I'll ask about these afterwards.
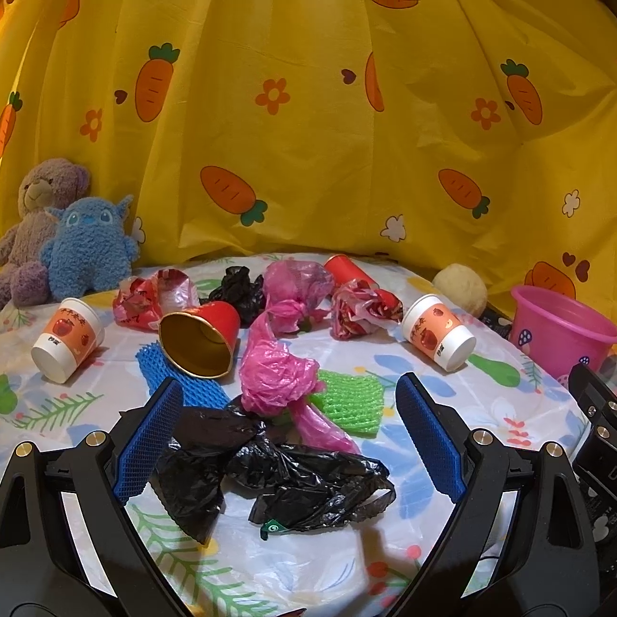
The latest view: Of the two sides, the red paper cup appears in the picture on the left.
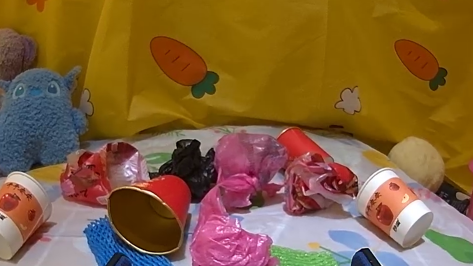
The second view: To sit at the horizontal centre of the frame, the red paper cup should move right.
